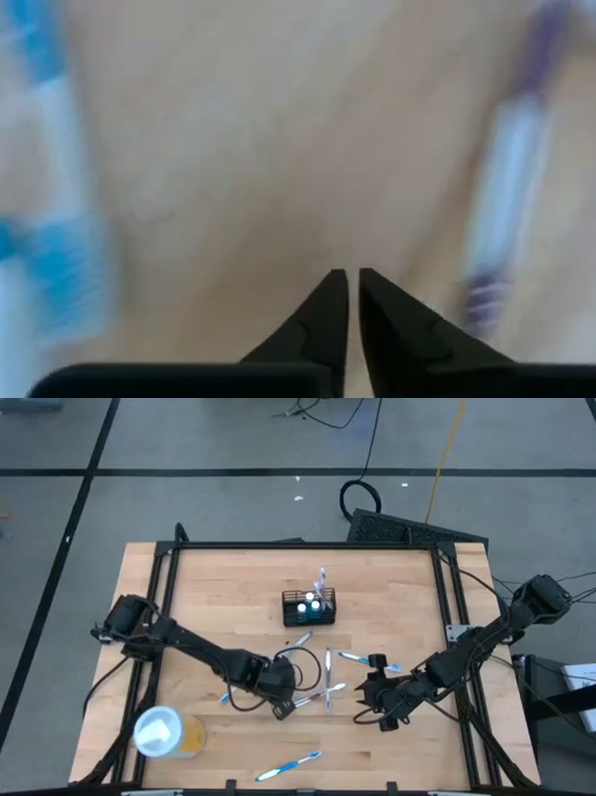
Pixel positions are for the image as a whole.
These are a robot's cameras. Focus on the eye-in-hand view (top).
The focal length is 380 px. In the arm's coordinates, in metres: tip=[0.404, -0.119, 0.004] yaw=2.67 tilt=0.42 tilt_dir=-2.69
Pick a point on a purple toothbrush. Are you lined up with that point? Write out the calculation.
Purple toothbrush: pixel (509, 193)
Where the gripper would land: (344, 278)
Offset right in the picture: about 0.057 m
Offset up in the picture: about 0.025 m
Picture right, in the arm's axes = (cos(yaw), sin(yaw)) = (cos(2.67), sin(2.67)) = (-0.891, 0.454)
Picture up, in the arm's axes = (-sin(yaw), cos(yaw)) = (-0.454, -0.891)
Move = offset right * picture right + offset up * picture up = 0.057 * (-0.891, 0.454) + 0.025 * (-0.454, -0.891) = (-0.062, 0.004) m
New position = tip + move = (0.404, -0.119) + (-0.062, 0.004) = (0.342, -0.115) m
Distance to move = sqrt((-0.062)^2 + 0.004^2) = 0.062 m
Lined up (within 0.02 m)? 0.062 >= 0.02, so no
